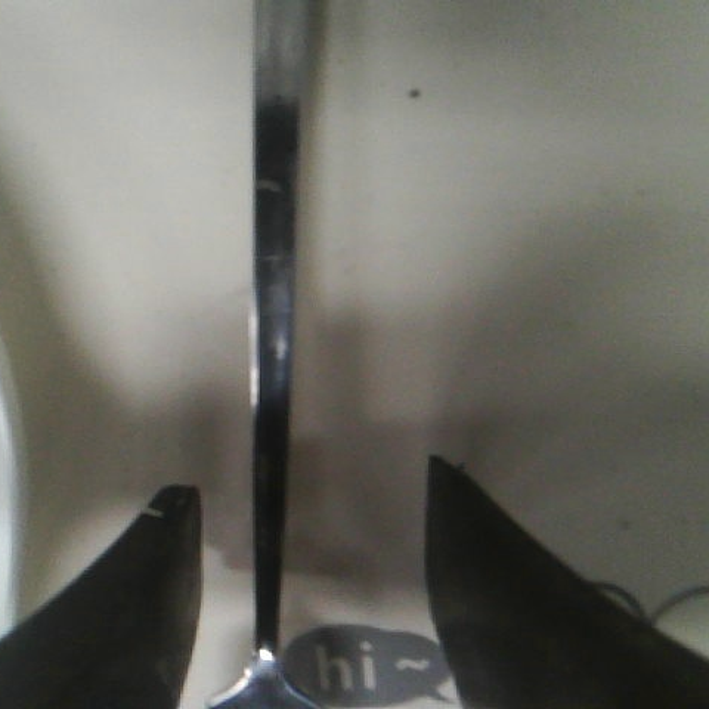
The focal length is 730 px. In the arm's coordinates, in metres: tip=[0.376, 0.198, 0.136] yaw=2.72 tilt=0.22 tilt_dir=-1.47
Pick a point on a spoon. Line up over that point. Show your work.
Spoon: pixel (265, 686)
Where the gripper would land: (330, 501)
Offset right in the image ~ -0.011 m
Offset up in the image ~ -0.029 m
Image right, in the arm's axes = (cos(yaw), sin(yaw)) = (cos(2.72), sin(2.72)) = (-0.912, 0.409)
Image up, in the arm's axes = (-sin(yaw), cos(yaw)) = (-0.409, -0.912)
Move = offset right * image right + offset up * image up = -0.011 * (-0.912, 0.409) + (-0.029) * (-0.409, -0.912) = (0.022, 0.022) m
New position = tip + move = (0.376, 0.198) + (0.022, 0.022) = (0.398, 0.220) m
Length of the move = sqrt(0.022**2 + 0.022**2) = 0.031 m
Lined up to begin with (within 0.02 m)? 0.031 >= 0.02, so no
